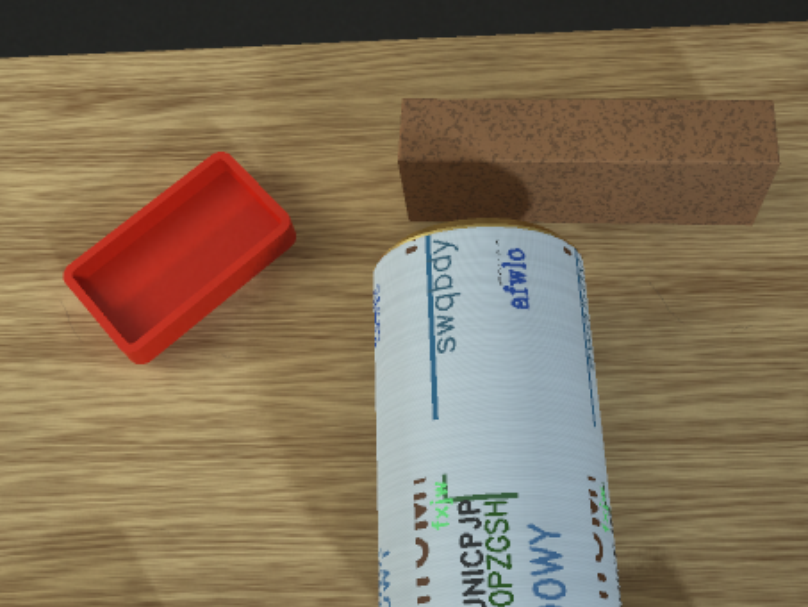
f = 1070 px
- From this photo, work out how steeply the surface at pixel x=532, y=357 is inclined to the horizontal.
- approximately 24°
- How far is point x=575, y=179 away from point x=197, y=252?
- approximately 14 cm
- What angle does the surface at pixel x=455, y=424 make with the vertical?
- approximately 76°
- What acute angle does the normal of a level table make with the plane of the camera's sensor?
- approximately 67°
